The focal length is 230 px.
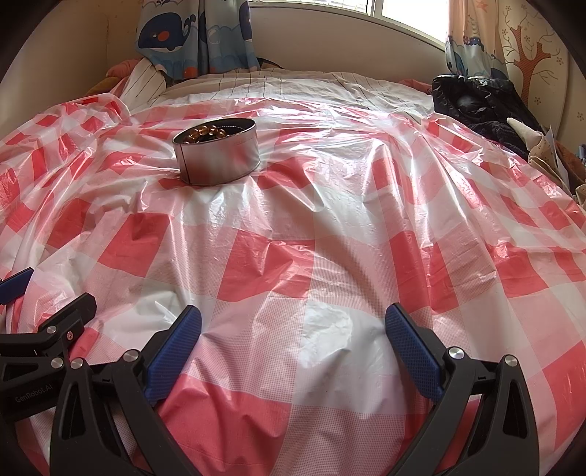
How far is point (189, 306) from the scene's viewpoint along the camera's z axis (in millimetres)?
103

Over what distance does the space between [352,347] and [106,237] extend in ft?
0.654

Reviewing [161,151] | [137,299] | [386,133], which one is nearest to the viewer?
[137,299]

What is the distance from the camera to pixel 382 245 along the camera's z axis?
0.476 feet

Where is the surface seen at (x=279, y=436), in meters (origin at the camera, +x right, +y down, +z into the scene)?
(-0.007, 0.082, 0.071)

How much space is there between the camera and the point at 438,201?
0.164m

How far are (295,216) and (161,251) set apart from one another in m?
0.102

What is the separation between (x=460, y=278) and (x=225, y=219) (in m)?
0.170

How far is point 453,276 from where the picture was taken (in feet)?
0.380

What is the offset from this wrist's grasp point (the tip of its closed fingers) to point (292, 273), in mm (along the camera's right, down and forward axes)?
(-3, -20, 7)

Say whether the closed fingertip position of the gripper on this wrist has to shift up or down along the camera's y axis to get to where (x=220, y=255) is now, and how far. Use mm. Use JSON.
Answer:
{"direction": "up", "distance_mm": 30}

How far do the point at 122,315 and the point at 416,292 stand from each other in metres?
0.175

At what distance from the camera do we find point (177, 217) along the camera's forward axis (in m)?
0.161

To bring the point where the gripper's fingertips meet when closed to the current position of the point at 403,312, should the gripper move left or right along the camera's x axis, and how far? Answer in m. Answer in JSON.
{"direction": "right", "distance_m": 0.051}

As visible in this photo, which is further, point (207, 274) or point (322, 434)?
point (207, 274)

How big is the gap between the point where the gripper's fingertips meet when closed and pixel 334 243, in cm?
5.1

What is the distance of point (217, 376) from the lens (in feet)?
0.286

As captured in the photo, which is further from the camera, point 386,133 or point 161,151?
point 386,133

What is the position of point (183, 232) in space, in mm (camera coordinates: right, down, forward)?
(-82, -10, 153)

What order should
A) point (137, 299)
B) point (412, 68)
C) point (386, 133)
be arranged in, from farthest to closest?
point (412, 68) → point (386, 133) → point (137, 299)

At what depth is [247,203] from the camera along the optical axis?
0.178m

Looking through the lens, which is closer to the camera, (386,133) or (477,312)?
(477,312)

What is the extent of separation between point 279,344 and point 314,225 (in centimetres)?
9.0

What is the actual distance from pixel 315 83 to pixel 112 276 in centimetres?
82.7

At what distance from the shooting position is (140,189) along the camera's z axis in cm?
17.5

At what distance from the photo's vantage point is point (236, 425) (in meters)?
0.073

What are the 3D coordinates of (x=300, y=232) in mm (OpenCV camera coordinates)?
(4, -10, 161)
